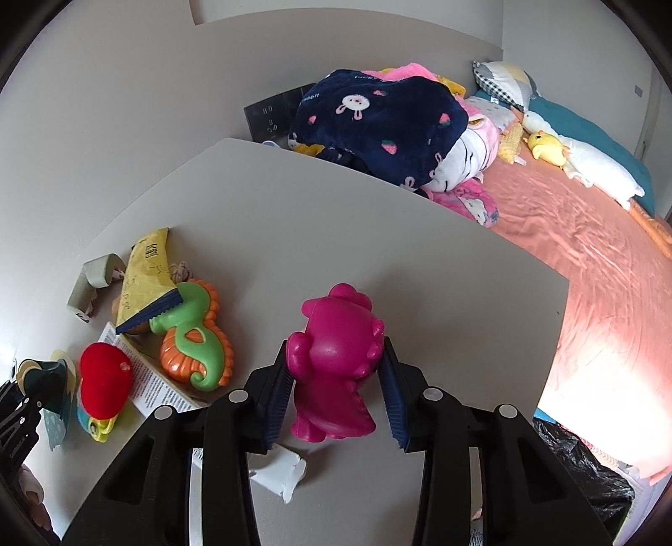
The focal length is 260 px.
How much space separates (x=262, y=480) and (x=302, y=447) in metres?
0.029

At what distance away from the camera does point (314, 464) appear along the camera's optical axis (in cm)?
10.2

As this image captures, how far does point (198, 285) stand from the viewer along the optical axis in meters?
0.143

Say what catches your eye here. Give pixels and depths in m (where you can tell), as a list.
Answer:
- black trash bag (584, 471)
- bed (588, 252)
- table (378, 252): 0.171 m
- orange-green seahorse (198, 336): 0.122 m
- magenta toy (336, 357): 0.090 m
- box (156, 387): 0.102 m

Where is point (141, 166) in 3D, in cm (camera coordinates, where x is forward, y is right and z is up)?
(26.0, -28.0, 16.5)

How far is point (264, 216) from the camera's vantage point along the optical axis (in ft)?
0.672

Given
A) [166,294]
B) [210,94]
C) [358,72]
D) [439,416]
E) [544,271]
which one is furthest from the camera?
[358,72]

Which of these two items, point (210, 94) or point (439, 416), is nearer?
point (439, 416)

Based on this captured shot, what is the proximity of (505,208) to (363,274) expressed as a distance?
607 mm

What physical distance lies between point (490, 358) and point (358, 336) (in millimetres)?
88

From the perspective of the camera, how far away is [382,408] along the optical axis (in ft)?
0.382

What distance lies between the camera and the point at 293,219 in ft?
0.651

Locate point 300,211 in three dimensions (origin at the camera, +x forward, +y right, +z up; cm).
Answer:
(20.3, -3.0, 5.8)

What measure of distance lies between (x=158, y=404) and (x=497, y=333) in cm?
19.2

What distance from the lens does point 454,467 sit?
4.4cm

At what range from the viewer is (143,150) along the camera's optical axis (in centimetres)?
24.9

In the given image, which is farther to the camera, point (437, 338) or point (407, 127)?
point (407, 127)

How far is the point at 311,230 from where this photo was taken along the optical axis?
189mm
